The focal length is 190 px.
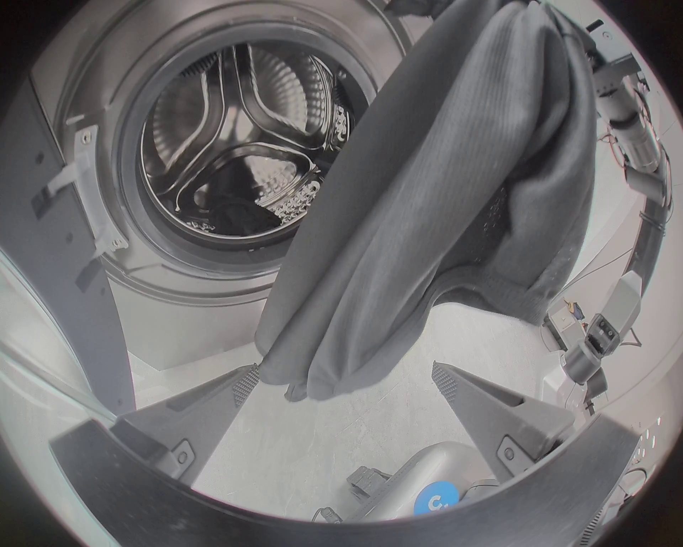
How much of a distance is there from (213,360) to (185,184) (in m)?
0.456

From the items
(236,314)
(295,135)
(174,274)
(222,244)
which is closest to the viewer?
(174,274)

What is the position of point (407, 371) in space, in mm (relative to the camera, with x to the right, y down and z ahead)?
(241, 359, 605)

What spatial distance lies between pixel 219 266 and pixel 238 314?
13.9 centimetres

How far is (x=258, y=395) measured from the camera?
1.319 ft

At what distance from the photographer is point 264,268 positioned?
295 mm

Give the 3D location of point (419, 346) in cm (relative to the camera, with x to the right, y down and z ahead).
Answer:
(32.5, 30.2, 70.0)

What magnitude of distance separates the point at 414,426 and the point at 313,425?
1.101ft

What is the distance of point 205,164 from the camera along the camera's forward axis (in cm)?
33.5

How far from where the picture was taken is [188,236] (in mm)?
222

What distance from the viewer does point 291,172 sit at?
50.3cm

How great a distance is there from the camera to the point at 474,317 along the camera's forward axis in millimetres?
995

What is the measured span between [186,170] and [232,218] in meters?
0.170

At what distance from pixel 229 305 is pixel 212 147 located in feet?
1.156

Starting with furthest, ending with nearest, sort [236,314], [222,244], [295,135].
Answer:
[295,135] → [236,314] → [222,244]

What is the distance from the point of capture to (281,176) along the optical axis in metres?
0.497

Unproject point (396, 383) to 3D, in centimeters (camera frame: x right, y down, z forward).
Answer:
(19.0, 37.6, 56.3)

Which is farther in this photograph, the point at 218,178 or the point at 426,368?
the point at 426,368

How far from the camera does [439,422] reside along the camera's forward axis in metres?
0.500

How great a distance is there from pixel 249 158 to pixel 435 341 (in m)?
0.958

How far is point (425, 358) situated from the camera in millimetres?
671

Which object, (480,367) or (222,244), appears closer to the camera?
(222,244)

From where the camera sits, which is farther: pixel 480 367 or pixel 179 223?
pixel 480 367
